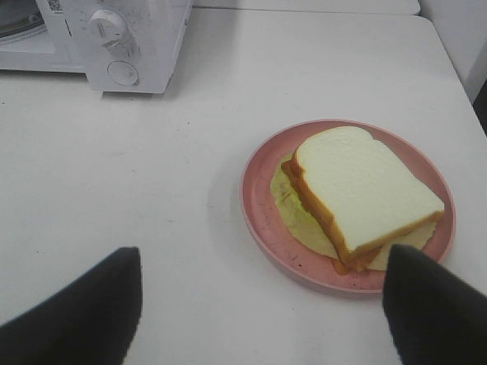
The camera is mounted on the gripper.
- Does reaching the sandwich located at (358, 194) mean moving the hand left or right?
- Right.
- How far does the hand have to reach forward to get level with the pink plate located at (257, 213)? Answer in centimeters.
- 26.5cm.
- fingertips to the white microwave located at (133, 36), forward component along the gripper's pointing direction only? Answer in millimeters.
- 379mm.
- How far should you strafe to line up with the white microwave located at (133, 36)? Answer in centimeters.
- Left: 13.6cm.
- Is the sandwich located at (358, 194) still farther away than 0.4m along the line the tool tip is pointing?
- No.
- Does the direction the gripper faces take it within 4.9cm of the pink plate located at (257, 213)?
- No.
